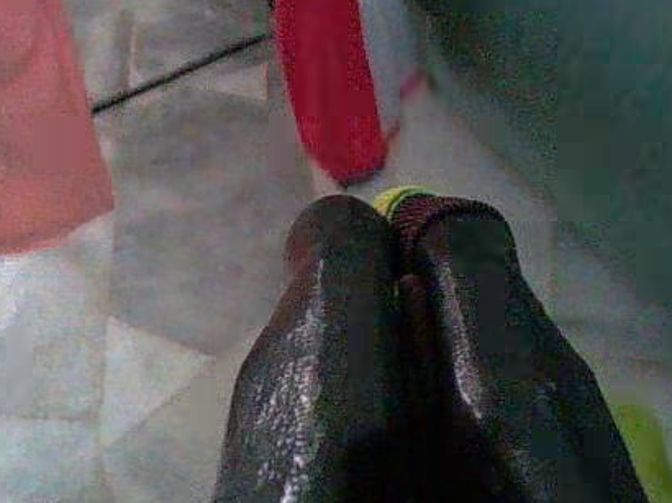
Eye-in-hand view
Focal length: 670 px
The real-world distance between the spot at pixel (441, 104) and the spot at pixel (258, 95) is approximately 29.8 centimeters.
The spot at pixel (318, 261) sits 7.4 centimeters from the camera.
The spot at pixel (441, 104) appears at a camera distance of 97.6 centimeters.
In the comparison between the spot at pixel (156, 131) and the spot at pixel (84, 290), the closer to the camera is the spot at pixel (84, 290).
